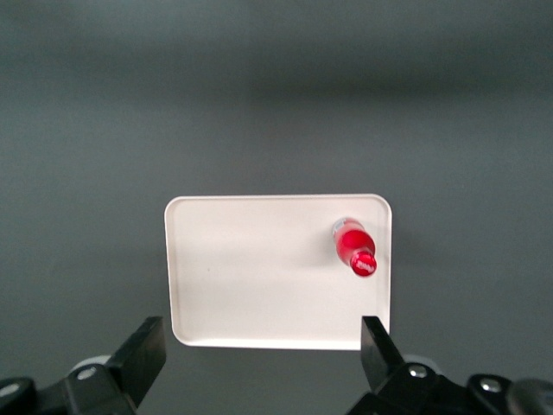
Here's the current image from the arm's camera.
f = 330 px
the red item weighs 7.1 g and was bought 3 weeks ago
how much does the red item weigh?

7.1 g

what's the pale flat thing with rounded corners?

a tray

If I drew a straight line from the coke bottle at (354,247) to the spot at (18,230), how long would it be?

57.8 cm or so.

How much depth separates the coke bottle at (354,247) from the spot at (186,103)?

Looks like 14.1 cm.

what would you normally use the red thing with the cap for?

holding a drink

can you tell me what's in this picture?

a small red bottle is lying on a pale rectangular tray on a dark grey surface, with black gripper parts at the bottom corners.

